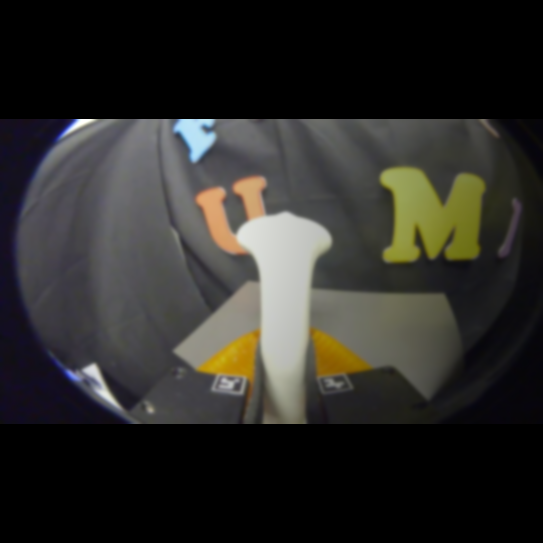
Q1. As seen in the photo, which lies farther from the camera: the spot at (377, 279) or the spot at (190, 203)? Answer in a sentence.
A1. The spot at (190, 203) is further away.

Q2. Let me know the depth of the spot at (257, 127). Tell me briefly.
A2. Approximately 372 mm.

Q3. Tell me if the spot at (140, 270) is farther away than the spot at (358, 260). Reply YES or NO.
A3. YES.

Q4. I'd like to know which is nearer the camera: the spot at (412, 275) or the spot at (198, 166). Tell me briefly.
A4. the spot at (412, 275)

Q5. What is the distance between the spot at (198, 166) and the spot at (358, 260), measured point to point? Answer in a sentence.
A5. They're about 673 mm apart.

